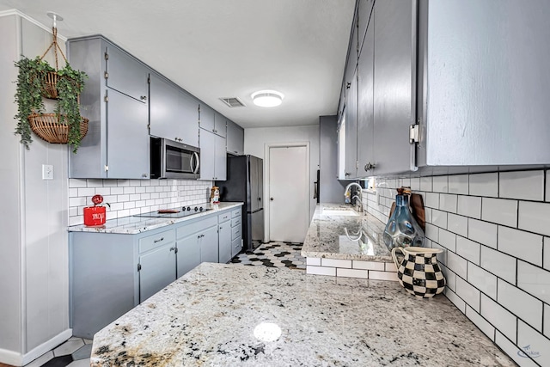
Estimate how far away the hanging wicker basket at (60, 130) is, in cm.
173.0
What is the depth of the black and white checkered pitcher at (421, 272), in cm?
88.4
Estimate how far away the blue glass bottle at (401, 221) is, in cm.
114.5
